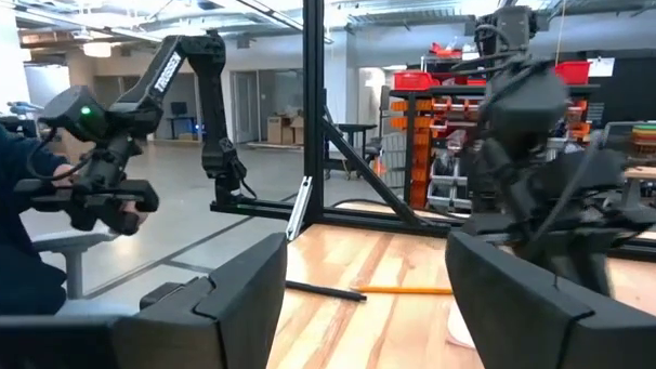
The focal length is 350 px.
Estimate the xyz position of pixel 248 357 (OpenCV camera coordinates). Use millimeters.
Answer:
(-17, 36, 72)

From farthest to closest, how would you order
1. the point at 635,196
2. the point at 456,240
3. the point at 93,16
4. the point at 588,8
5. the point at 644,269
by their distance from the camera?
1. the point at 93,16
2. the point at 588,8
3. the point at 635,196
4. the point at 644,269
5. the point at 456,240

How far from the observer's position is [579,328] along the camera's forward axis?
0.055m

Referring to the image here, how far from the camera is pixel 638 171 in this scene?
6.192ft

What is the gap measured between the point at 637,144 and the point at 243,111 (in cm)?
457.5

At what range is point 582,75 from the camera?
1916 millimetres

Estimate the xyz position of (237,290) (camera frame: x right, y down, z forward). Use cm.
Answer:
(-1.8, 2.1, 6.8)

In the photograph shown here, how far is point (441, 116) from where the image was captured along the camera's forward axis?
7.442ft

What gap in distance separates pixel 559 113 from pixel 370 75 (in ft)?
16.323

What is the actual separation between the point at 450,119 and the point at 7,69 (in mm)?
4833

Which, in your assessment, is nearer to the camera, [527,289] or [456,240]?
[527,289]

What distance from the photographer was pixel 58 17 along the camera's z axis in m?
4.517

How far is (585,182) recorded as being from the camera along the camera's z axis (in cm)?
28.5

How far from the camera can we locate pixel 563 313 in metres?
0.059

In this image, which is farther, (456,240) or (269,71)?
(269,71)

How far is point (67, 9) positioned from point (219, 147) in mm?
5343

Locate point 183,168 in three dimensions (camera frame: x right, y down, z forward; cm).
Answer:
(-215.2, -24.2, 521.0)

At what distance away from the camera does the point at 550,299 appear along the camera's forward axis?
2.48 inches

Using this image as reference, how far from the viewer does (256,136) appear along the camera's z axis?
5.377 meters

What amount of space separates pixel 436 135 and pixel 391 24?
10.229 feet

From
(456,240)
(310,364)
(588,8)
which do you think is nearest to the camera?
(456,240)

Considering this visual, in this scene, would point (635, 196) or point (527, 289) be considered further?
point (635, 196)

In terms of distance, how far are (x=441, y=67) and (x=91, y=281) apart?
3.809m
